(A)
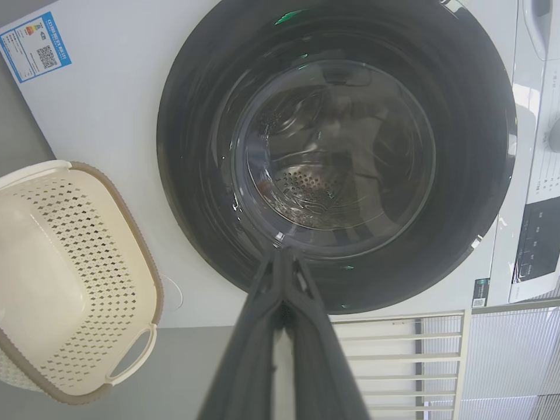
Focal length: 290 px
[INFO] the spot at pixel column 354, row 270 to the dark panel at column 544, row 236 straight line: 11 inches
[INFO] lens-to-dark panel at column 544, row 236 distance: 16 inches
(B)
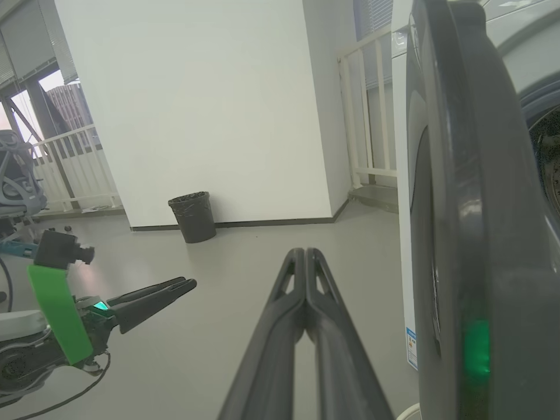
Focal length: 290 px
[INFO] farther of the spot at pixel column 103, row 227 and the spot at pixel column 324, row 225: The spot at pixel column 103, row 227
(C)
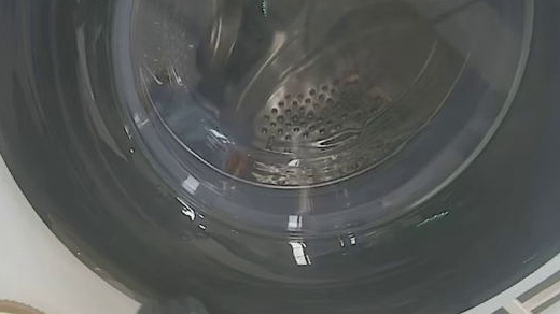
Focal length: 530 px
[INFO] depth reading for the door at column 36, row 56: 14 inches
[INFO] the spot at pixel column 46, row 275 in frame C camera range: 18 inches
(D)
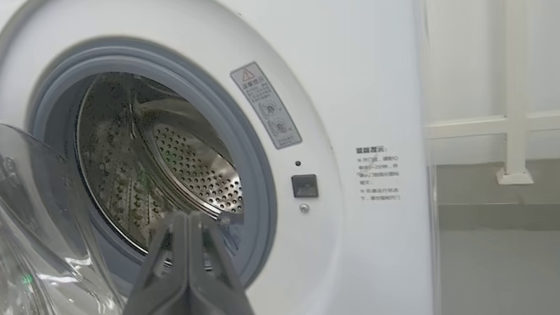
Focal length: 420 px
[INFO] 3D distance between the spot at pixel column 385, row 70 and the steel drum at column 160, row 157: 22 inches
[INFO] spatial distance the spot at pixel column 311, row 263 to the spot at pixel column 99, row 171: 16 inches
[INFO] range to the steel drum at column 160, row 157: 31 inches
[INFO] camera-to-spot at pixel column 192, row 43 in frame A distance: 13 inches
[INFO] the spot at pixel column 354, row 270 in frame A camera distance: 18 inches
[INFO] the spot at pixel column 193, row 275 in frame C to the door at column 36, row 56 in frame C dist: 8 inches
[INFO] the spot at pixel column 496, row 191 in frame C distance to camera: 17 inches
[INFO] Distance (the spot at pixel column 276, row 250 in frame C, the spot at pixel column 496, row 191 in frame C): 7 inches
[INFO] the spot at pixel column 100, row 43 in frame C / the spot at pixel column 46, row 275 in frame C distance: 9 inches
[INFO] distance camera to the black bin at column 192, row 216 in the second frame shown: 72 inches
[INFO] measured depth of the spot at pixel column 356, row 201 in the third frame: 18 inches
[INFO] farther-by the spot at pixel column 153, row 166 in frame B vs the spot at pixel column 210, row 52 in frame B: 17 inches
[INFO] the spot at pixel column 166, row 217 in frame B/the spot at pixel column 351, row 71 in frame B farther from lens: The spot at pixel column 166, row 217 in frame B
